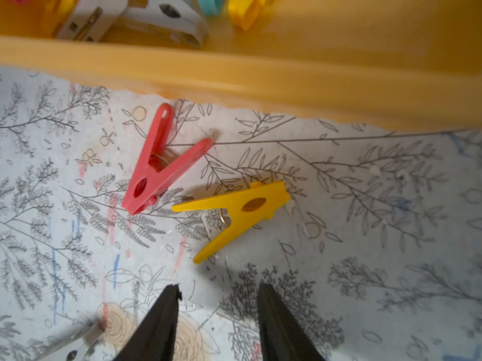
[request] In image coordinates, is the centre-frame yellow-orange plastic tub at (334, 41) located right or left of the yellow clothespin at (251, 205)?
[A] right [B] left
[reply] [A] right
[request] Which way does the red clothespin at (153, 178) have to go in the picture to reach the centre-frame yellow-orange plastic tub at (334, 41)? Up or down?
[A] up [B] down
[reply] [A] up
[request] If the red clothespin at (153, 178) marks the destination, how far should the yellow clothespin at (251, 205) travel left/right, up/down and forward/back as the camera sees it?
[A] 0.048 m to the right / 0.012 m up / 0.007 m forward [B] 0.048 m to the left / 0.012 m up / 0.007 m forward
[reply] [B] 0.048 m to the left / 0.012 m up / 0.007 m forward
